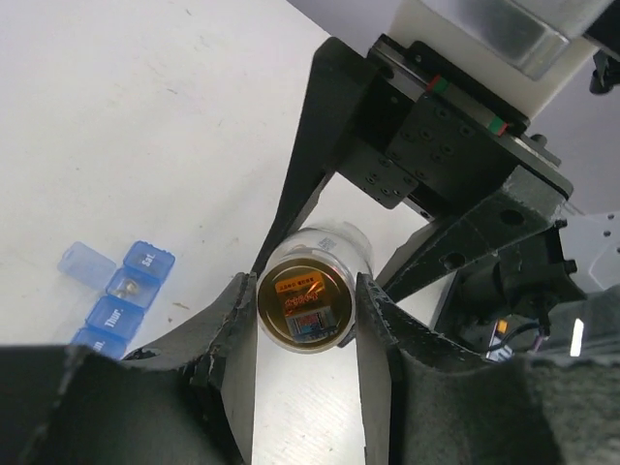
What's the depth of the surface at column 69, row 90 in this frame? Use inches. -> Around 16.1 in.
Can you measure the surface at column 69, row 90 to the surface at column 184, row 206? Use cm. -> That's roughly 18.2 cm.
